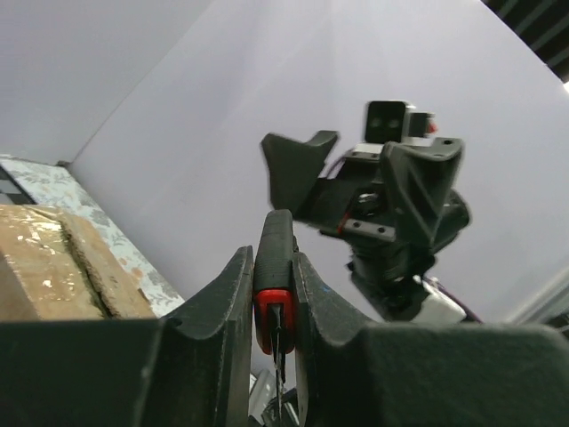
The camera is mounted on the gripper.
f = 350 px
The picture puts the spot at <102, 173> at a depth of 914mm.
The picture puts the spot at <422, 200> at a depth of 233mm.
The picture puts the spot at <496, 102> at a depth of 758mm.
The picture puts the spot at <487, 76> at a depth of 760mm.
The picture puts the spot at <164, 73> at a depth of 883mm.
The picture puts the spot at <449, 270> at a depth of 783mm.
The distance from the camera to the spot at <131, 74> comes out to 853mm.
